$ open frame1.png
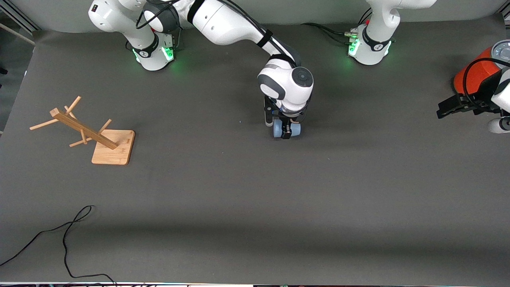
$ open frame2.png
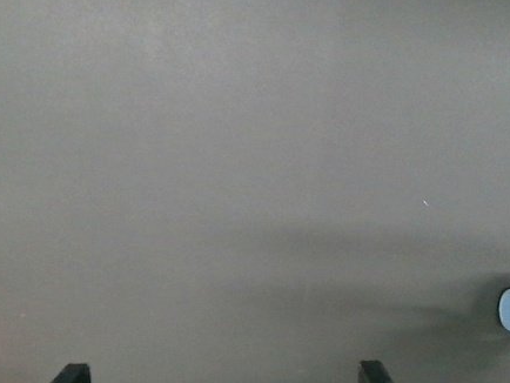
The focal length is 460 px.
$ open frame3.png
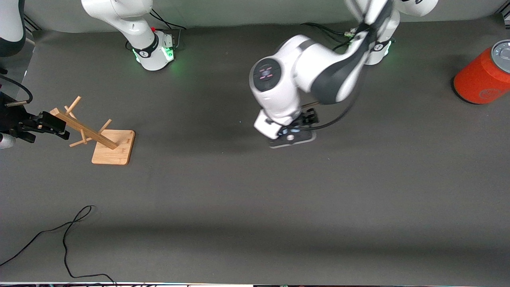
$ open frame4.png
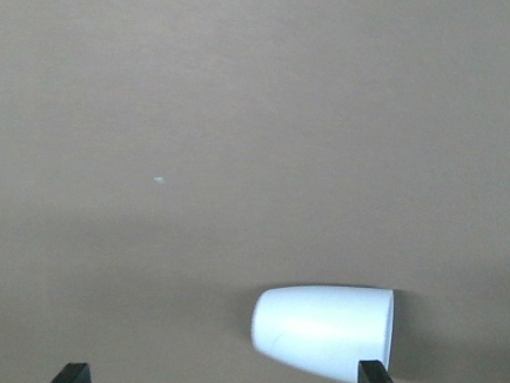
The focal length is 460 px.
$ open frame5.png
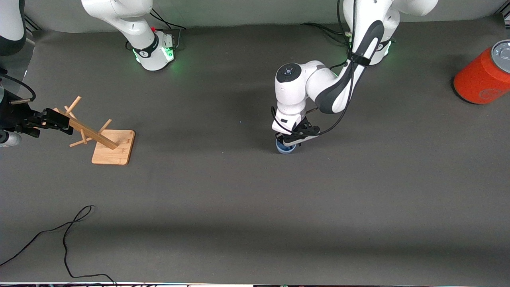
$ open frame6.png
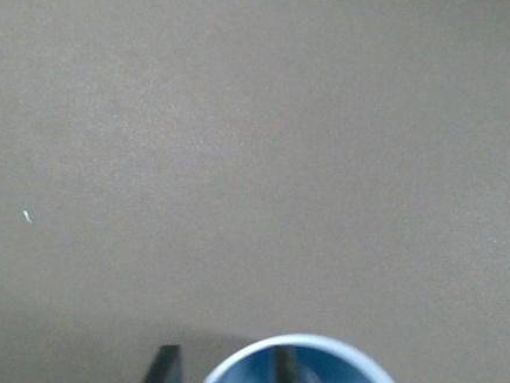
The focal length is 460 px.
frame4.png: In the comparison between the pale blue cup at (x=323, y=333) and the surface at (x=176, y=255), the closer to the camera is the pale blue cup at (x=323, y=333).
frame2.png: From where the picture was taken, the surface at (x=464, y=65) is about 551 mm away.
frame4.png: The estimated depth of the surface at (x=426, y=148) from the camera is 367 mm.
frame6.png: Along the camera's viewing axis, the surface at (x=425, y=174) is 271 mm out.
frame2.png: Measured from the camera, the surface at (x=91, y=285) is 597 mm away.
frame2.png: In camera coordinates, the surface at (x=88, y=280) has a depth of 595 mm.
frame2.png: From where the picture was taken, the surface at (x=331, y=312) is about 604 mm away.
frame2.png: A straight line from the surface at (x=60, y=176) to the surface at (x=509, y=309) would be 591 mm long.
